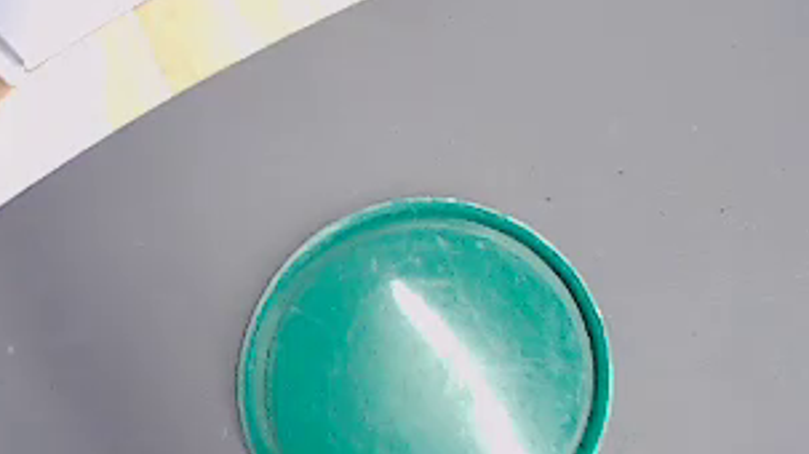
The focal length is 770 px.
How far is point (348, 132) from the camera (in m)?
0.188
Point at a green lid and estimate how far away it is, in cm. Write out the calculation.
Location: (423, 383)
Opposite edges: (241, 365), (610, 383)
Size in pixels = sqrt((610 - 241)**2 + (383 - 365)**2) = 369 px
Physical size ~ 8.7 cm
Depth = focal length * physical size / size in pixels = 770 * 8.7 / 369 = 18.2 cm
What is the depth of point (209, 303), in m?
0.177
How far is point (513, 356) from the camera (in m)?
0.176
